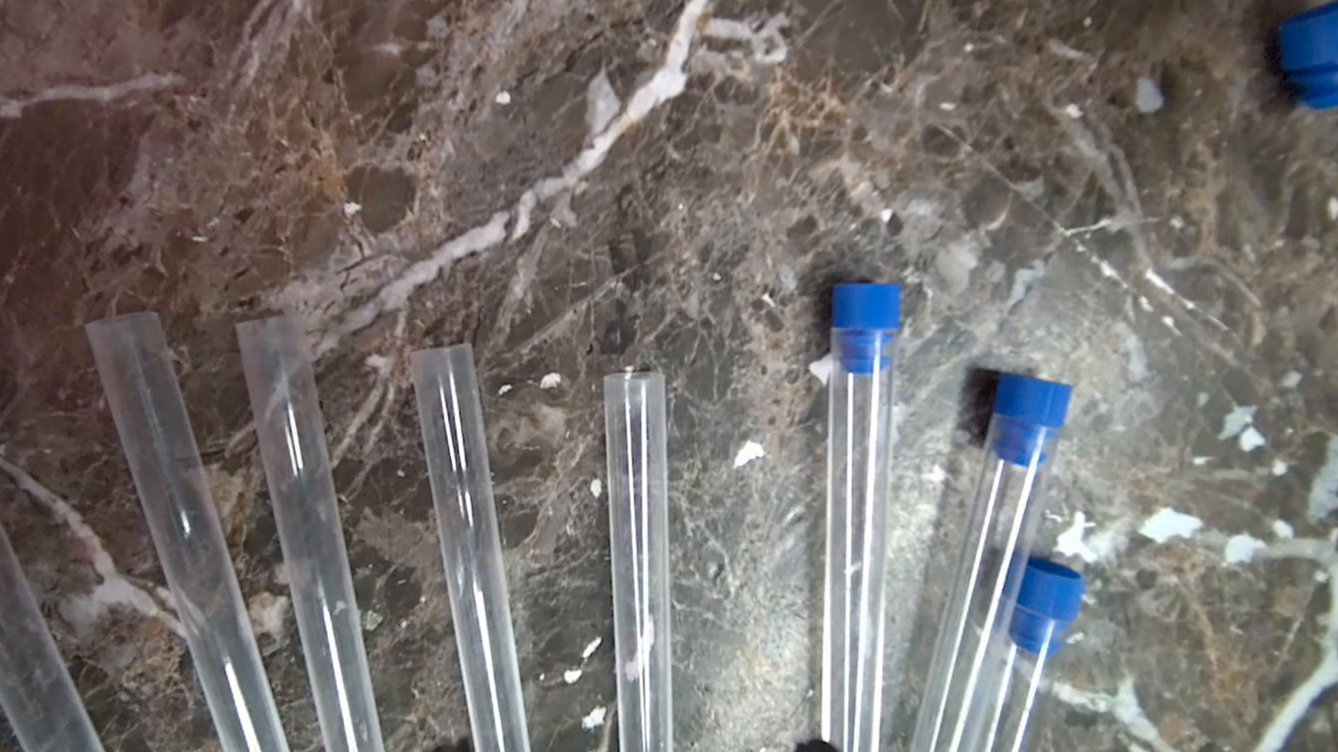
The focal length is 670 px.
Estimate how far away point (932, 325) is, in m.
0.172
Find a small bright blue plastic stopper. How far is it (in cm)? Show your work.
Pixel: (1034, 402)
Endpoints: (1019, 463), (1037, 378)
Span in the image = sqrt((1037 - 1019)^2 + (463 - 378)^2) = 87 px
Actual span: about 2.0 cm
Distance = focal length * actual span / span in the image = 670 * 2.0 / 87 = 15.4 cm
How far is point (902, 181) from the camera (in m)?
0.168
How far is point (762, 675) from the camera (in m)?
0.184
